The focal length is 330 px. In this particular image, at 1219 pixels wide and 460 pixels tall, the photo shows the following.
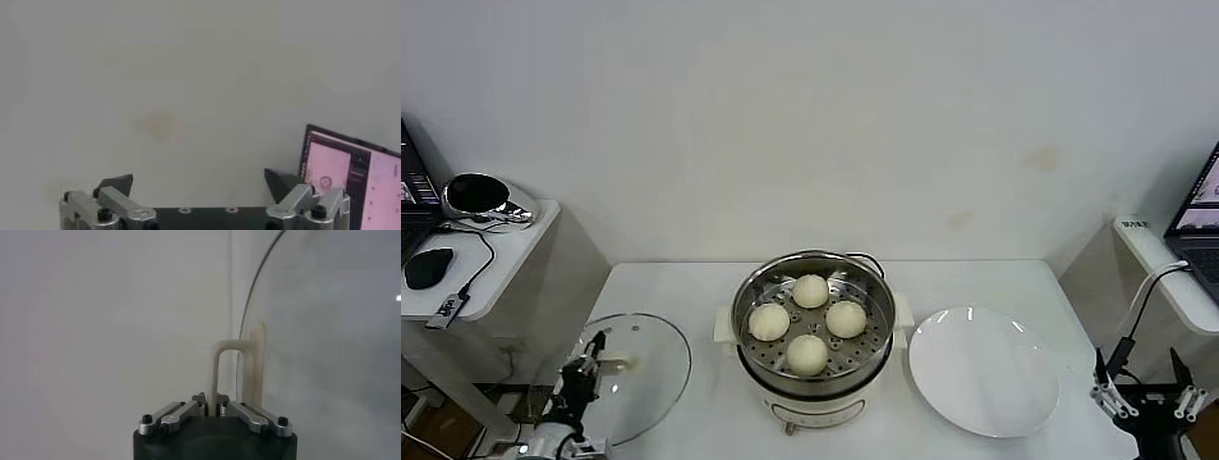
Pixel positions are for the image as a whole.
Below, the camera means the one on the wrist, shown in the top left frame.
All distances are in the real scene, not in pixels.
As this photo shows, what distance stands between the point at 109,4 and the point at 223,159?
0.432 metres

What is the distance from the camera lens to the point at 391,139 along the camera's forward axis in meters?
0.912

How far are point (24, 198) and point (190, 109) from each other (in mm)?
390

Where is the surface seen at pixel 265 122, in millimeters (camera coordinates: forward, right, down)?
(797, 156, 17)

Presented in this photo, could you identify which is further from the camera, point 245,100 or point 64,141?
point 245,100

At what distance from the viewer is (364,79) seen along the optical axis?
2.902ft

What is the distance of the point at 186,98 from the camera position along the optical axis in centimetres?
73.7

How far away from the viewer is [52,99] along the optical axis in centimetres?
65.3

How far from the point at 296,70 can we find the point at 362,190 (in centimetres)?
31.8

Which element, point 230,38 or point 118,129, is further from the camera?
point 230,38

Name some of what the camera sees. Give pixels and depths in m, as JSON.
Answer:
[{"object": "laptop screen", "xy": [362, 205], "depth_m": 0.752}]

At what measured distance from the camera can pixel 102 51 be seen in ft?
2.237

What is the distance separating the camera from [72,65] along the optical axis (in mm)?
664

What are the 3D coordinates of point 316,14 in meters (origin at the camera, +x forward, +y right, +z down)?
(0.838, 0.298, -0.260)

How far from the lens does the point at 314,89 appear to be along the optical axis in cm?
83.9

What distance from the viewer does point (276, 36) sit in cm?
80.6

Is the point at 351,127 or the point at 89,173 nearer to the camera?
the point at 89,173

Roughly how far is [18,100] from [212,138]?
418 millimetres
